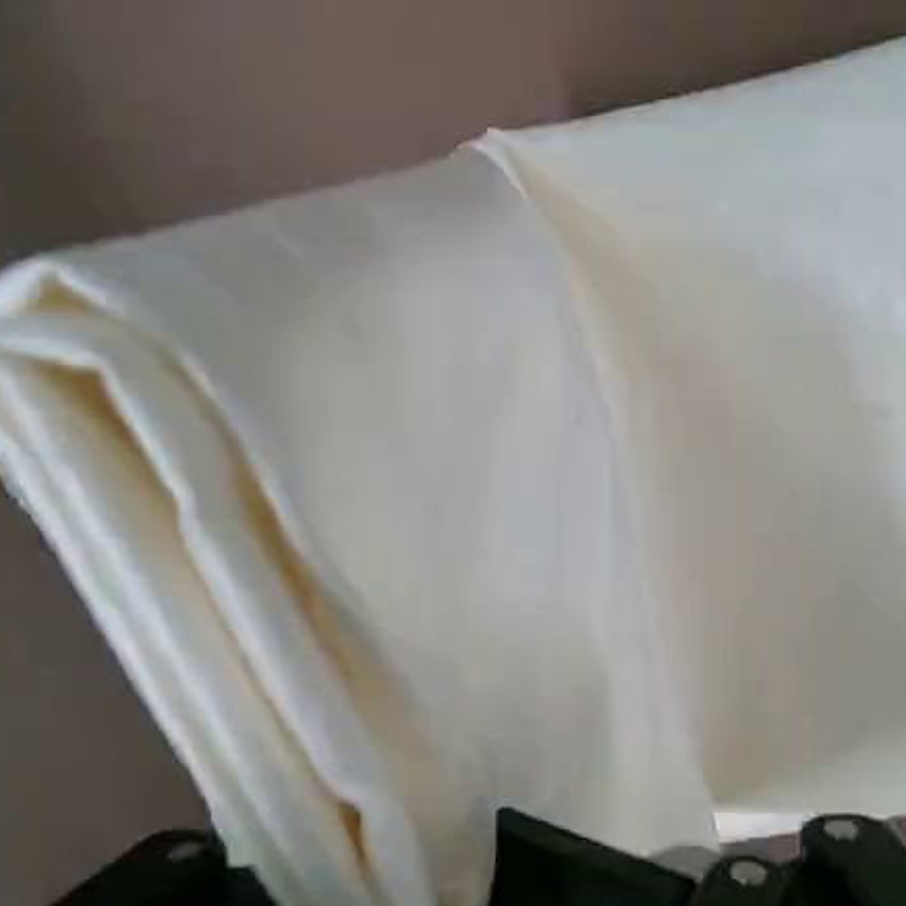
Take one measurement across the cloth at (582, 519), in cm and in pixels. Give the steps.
True span: about 21.8 cm
Endpoints: (478, 139), (673, 847)
Span in the image = sqrt((673 - 478)^2 + (847 - 139)^2) = 734 px
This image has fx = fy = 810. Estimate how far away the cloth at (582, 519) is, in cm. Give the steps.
Depth = focal length * true span / span in the image = 810 * 21.8 / 734 = 24.1 cm
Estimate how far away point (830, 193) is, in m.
0.24
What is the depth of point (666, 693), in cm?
24.6
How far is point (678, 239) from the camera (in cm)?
24.5
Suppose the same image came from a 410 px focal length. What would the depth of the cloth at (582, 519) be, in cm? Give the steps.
Depth = focal length * true span / span in the image = 410 * 21.8 / 734 = 12.2 cm
